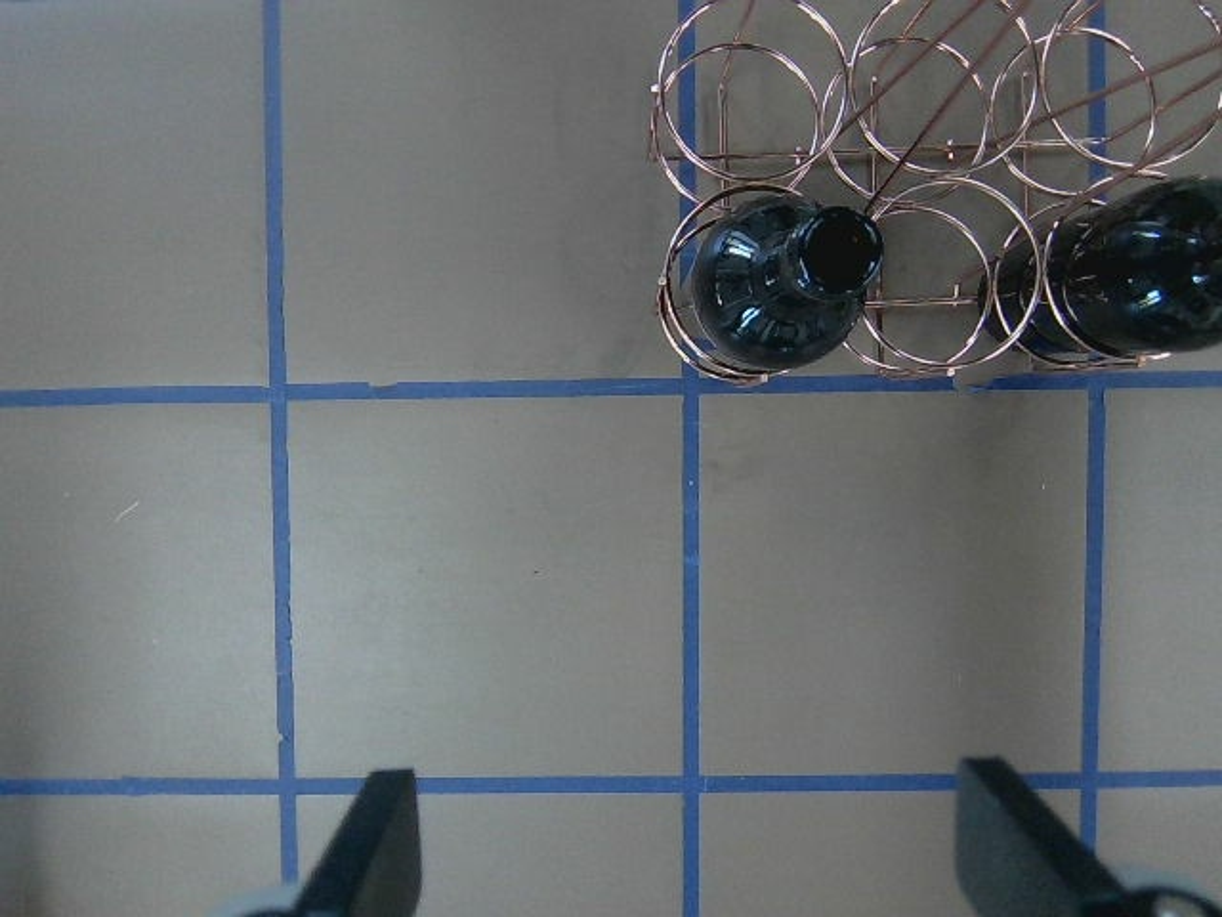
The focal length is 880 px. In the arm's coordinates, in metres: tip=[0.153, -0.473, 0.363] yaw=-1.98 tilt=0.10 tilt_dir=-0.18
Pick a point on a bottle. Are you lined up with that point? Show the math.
Bottle: at (787, 266)
Going straight down, the gripper lands at: (653, 560)
Gap right in the picture ≈ 0.041 m
Gap up in the picture ≈ 0.119 m
Picture right, in the arm's axes = (cos(yaw), sin(yaw)) = (cos(-1.98), sin(-1.98)) = (-0.398, -0.917)
Picture up, in the arm's axes = (-sin(yaw), cos(yaw)) = (0.917, -0.398)
Move = gap right × picture right + gap up × picture up = 0.041 × (-0.398, -0.917) + 0.119 × (0.917, -0.398) = (0.093, -0.085) m
New position = tip + move = (0.153, -0.473) + (0.093, -0.085) = (0.246, -0.558) m
Distance to move = √(0.093² + (-0.085)²) = 0.126 m
Lined up (within 0.02 m)? 0.126 ≥ 0.02, so no
